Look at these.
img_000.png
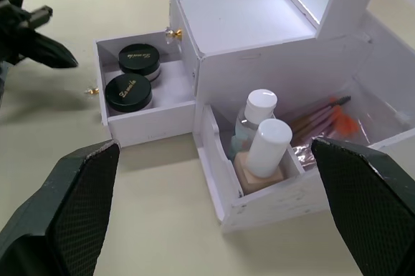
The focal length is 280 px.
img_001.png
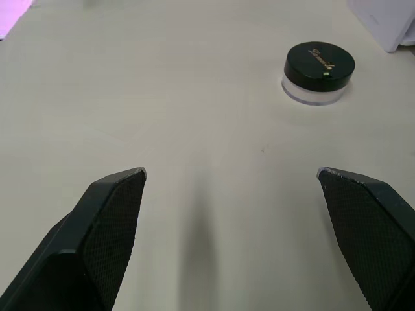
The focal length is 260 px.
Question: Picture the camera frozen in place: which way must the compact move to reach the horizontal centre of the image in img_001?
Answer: Left

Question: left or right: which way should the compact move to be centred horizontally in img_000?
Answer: Right

